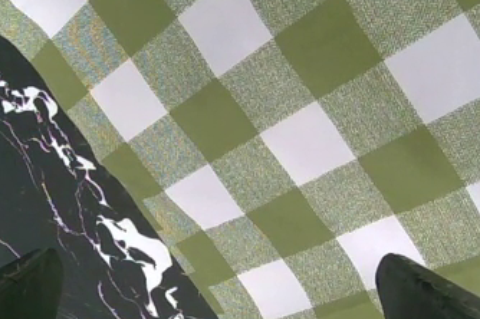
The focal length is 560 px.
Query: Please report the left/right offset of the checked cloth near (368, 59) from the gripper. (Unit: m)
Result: 0.044 to the right
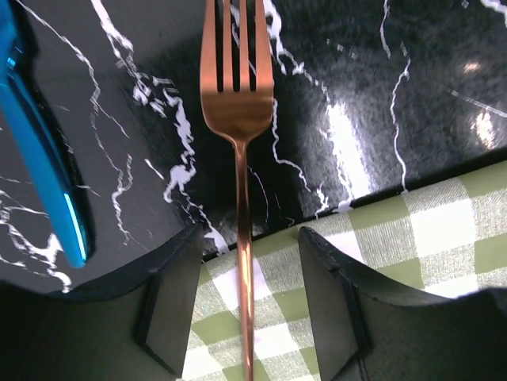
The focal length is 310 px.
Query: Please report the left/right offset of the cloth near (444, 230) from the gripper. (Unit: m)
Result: 0.089 to the right
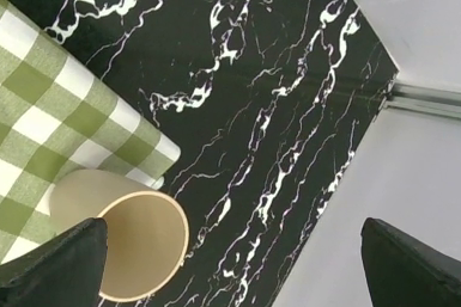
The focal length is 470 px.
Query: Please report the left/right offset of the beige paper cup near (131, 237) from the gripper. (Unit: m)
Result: 0.079 to the left
